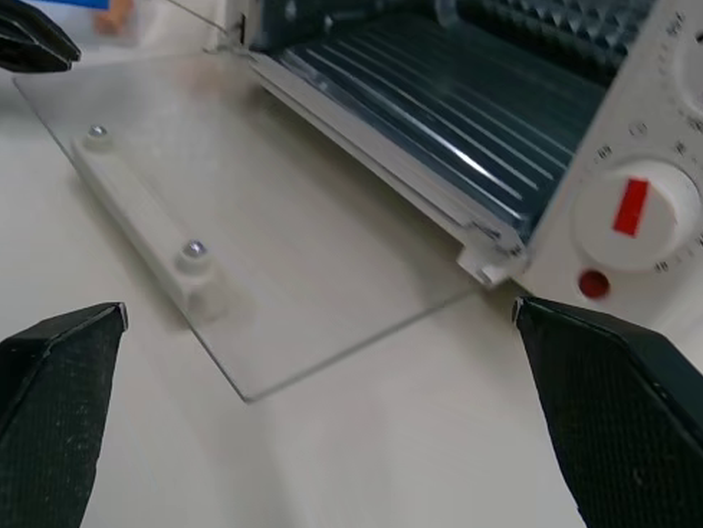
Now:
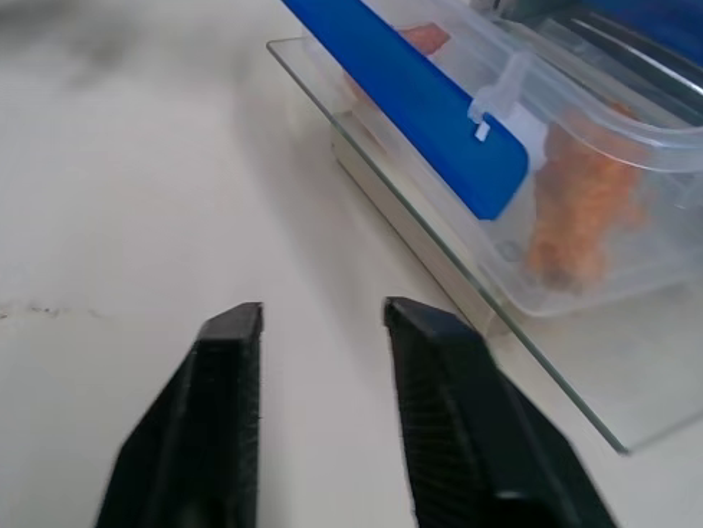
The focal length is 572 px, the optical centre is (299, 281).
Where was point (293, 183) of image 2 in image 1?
[56, 212]
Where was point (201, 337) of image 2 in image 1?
on the gripper
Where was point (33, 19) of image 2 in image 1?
out of view
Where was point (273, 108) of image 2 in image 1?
[49, 144]
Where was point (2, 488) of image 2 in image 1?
out of view
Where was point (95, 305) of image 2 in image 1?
out of view
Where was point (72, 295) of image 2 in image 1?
out of view
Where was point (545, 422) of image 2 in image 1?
on the gripper
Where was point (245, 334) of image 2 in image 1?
on the gripper
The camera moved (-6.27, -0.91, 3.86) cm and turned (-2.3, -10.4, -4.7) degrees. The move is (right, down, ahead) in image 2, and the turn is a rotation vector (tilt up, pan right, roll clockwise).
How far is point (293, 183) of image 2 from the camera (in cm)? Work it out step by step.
Match in image 1: (56, 212)
Lens distortion: small
With the camera's turn undone = (56, 212) rotated by (2.3, 10.4, 4.7) degrees = (177, 178)
Parallax in x = 177 - 293 = -116 px
Pixels from centre = 177 - 299 = -122 px
Depth = (focal length * move right - pixels from centre * move ahead) / parallax = (572 * (-6.27) - (-122) * 3.86) / (-116) = (-3586.44 - (-470.92)) / (-116) = -3115.52 / (-116) = 26.9 cm
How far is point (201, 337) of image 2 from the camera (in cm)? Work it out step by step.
Match in image 1: it moves with the camera, so can't triangulate
Estimated depth: about 8.1 cm
